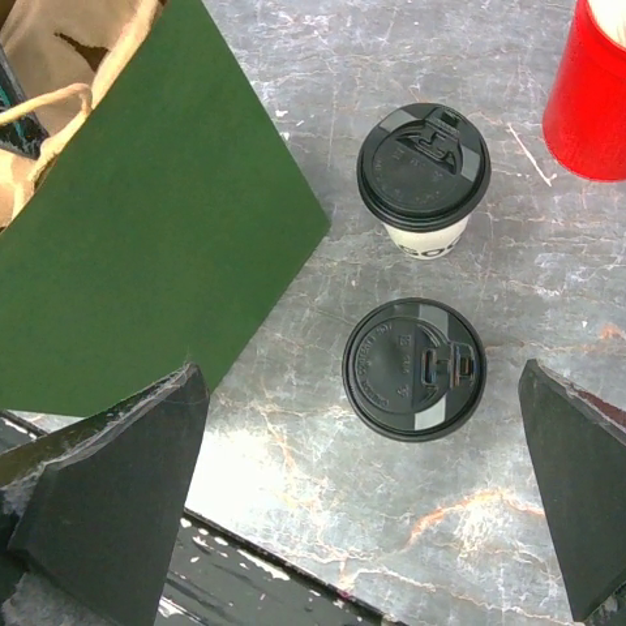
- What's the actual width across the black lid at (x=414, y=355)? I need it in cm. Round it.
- about 9 cm
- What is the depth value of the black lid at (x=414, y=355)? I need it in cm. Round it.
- about 34 cm
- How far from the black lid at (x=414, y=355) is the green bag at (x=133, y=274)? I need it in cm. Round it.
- about 17 cm
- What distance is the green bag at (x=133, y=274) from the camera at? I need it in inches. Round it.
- about 12 in
